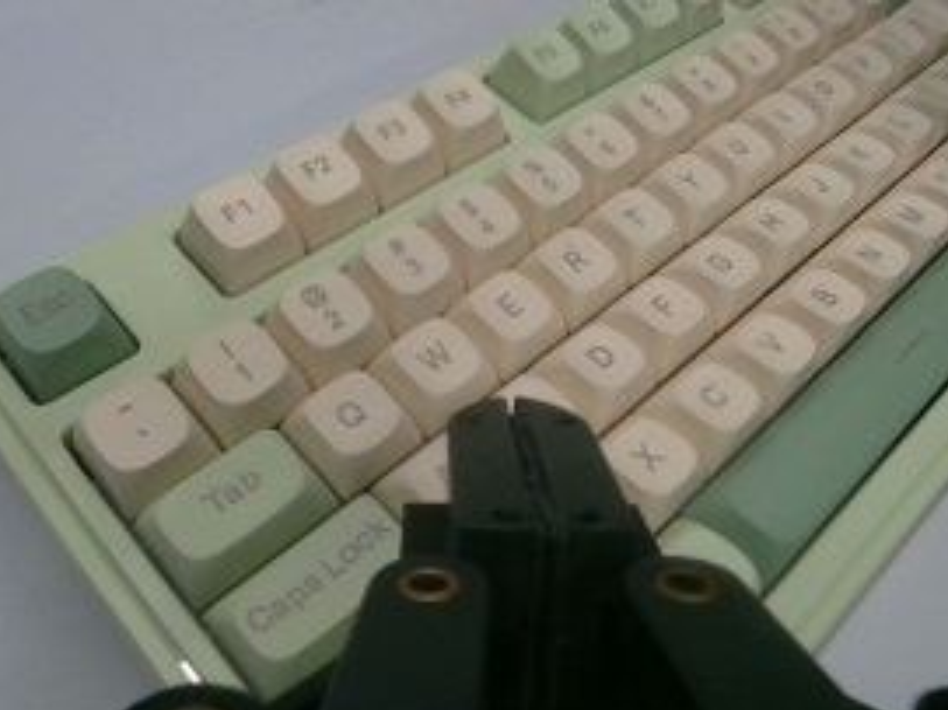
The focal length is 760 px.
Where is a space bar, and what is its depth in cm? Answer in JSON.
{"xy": [767, 501], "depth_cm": 12.7}
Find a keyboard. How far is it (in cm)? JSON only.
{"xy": [704, 222], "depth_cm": 16.4}
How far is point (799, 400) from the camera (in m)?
0.14
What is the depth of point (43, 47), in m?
0.23
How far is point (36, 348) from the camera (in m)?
0.12
